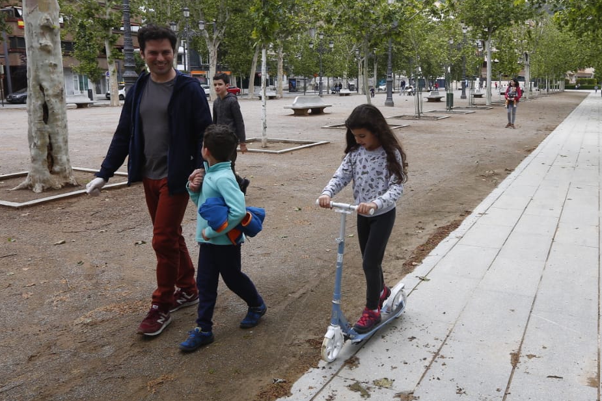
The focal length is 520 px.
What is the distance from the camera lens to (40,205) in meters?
7.80

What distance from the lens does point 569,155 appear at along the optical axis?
1148cm

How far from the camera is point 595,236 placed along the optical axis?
5397 millimetres

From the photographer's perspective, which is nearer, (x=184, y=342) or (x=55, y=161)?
(x=184, y=342)

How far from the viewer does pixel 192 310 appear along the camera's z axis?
4334 mm

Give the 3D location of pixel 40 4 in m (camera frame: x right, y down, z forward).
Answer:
(-3.66, -2.82, 8.06)

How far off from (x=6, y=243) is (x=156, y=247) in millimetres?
3085

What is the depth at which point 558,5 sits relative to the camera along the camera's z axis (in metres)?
22.2

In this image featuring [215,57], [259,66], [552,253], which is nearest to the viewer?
[552,253]

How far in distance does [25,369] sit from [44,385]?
280mm

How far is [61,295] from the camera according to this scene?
476 cm

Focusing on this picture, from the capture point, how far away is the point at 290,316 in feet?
13.5

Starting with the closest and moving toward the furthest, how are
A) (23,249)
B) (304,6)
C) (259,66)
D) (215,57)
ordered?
(23,249), (304,6), (215,57), (259,66)

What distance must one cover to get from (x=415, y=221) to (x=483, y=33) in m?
24.7

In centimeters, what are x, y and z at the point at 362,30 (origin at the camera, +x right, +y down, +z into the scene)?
(217, -596, 1794)

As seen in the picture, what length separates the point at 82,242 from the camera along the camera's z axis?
6.20 meters

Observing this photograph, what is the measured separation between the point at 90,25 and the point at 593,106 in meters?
31.2

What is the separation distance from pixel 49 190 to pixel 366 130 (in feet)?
21.7

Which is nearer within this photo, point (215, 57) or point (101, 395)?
point (101, 395)

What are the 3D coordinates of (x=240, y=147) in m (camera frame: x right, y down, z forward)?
(-1.23, -1.15, 11.46)

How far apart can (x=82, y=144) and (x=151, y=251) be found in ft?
32.2

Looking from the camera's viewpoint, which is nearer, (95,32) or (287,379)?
(287,379)

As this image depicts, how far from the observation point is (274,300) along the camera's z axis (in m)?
4.44
